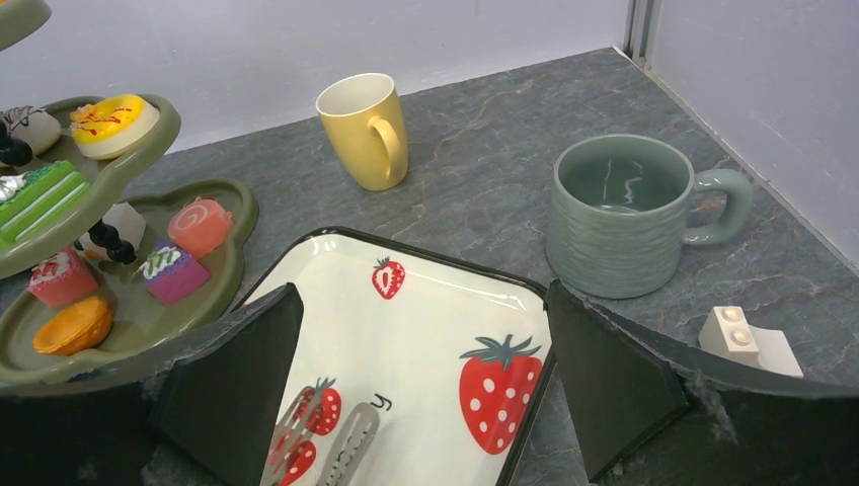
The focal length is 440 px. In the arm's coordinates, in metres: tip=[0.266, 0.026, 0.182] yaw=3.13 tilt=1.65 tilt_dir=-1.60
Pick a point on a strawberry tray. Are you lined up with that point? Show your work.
Strawberry tray: pixel (424, 341)
Spot straight below the gripper: (480, 459)
Gap right in the image ≈ -0.036 m
Gap up in the image ≈ 0.088 m
Image right, in the arm's axes = (cos(yaw), sin(yaw)) = (cos(3.13), sin(3.13)) = (-1.000, 0.012)
Image up, in the arm's axes = (-sin(yaw), cos(yaw)) = (-0.012, -1.000)
Move = gap right * image right + gap up * image up = -0.036 * (-1.000, 0.012) + 0.088 * (-0.012, -1.000) = (0.035, -0.088) m
Target = tip + move = (0.266, 0.026) + (0.035, -0.088) = (0.301, -0.062) m
Length of the move = sqrt(0.035^2 + (-0.088)^2) = 0.095 m
Lined up (within 0.02 m)? 0.095 >= 0.02, so no
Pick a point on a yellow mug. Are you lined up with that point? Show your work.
Yellow mug: pixel (380, 134)
Spot straight below the gripper: (480, 459)
Gap right in the image ≈ -0.059 m
Gap up in the image ≈ 0.250 m
Image right, in the arm's axes = (cos(yaw), sin(yaw)) = (cos(3.13), sin(3.13)) = (-1.000, 0.012)
Image up, in the arm's axes = (-sin(yaw), cos(yaw)) = (-0.012, -1.000)
Move = gap right * image right + gap up * image up = -0.059 * (-1.000, 0.012) + 0.250 * (-0.012, -1.000) = (0.056, -0.251) m
Target = tip + move = (0.266, 0.026) + (0.056, -0.251) = (0.322, -0.225) m
Length of the move = sqrt(0.056^2 + (-0.251)^2) = 0.257 m
Lined up (within 0.02 m)? 0.257 >= 0.02, so no
